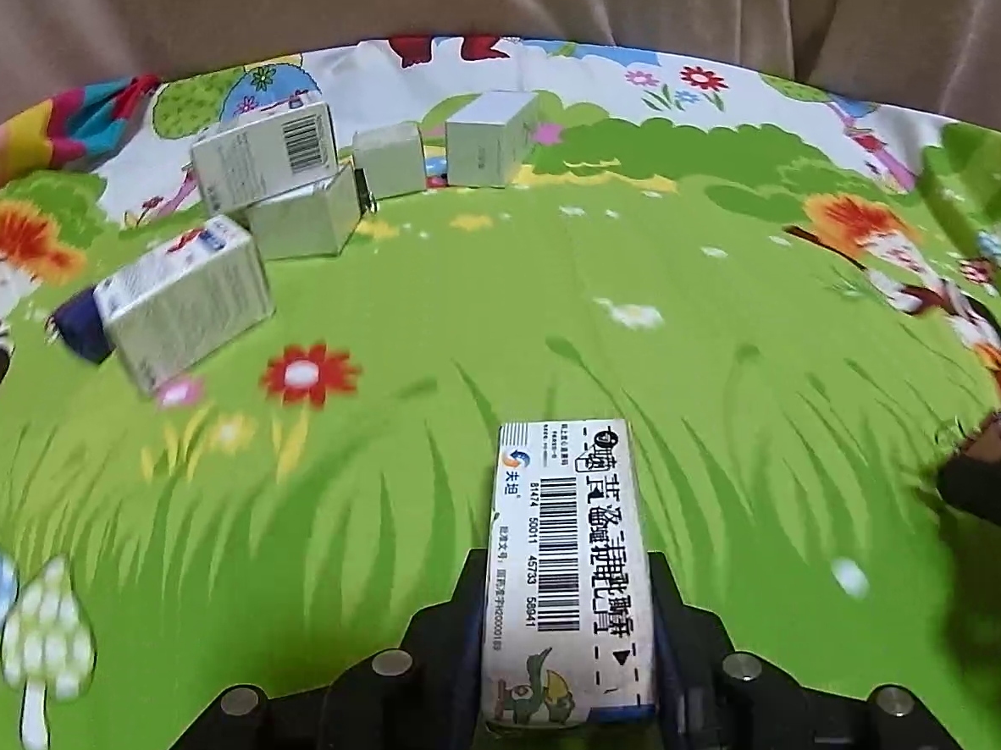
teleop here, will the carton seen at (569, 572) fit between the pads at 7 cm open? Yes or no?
Yes

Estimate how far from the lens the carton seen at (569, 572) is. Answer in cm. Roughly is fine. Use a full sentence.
The camera's distance to the carton seen at (569, 572) comes out to 10 cm.

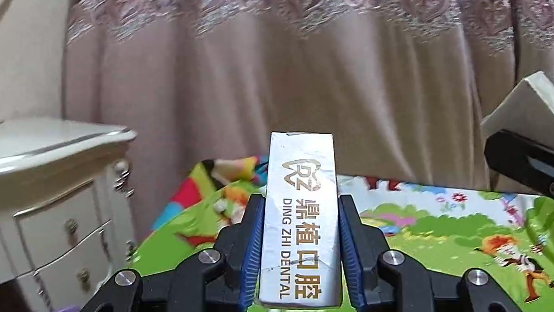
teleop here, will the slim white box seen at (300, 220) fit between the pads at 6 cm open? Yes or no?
Yes

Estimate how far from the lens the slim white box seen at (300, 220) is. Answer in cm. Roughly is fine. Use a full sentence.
The camera's distance to the slim white box seen at (300, 220) comes out to 11 cm.

